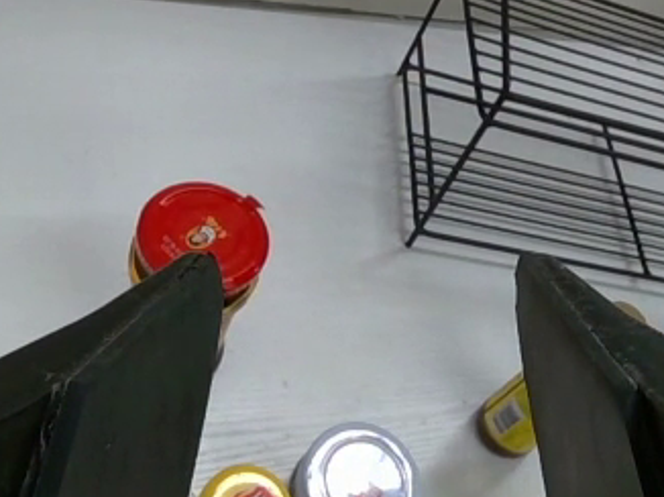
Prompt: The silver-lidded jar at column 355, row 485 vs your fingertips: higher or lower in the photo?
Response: lower

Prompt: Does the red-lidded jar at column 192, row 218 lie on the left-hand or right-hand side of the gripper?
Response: left

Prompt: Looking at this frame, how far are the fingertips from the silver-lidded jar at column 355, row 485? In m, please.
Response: 0.267 meters

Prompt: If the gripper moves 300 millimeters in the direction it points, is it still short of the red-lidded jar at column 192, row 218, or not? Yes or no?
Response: no

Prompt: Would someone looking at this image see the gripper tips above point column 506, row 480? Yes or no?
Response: yes

